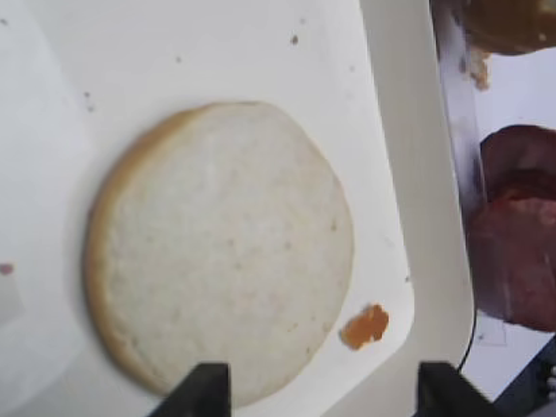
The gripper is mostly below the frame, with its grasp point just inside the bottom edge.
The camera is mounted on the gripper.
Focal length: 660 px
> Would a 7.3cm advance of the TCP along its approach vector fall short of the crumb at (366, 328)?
Yes.
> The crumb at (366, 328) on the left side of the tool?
No.
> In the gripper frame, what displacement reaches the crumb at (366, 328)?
1.8cm to the right, then 5.0cm down, then 12.7cm forward.
